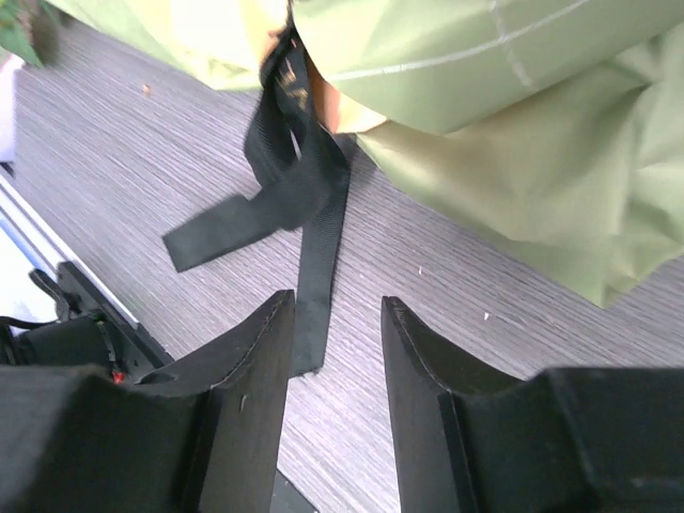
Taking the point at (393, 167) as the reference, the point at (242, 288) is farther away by 119 mm.
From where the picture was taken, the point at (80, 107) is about 349 mm away.
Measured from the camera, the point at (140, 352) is 340 mm away.
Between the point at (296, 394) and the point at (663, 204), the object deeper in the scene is the point at (296, 394).
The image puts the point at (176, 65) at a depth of 204 mm.
